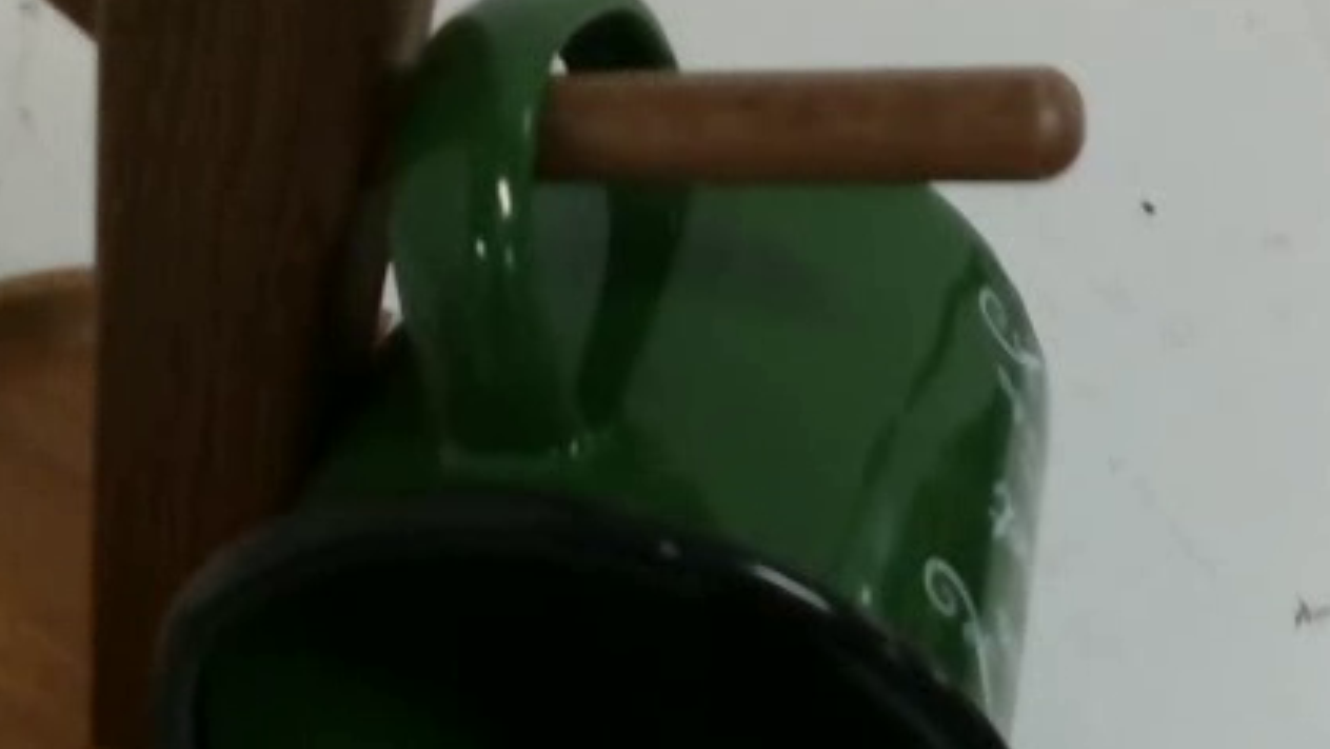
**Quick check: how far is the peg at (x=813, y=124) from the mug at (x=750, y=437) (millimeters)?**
30 mm

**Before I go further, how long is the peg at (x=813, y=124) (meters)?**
0.046 m

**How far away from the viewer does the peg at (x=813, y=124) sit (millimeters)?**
158 mm

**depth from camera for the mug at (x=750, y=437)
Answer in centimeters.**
17.4 cm

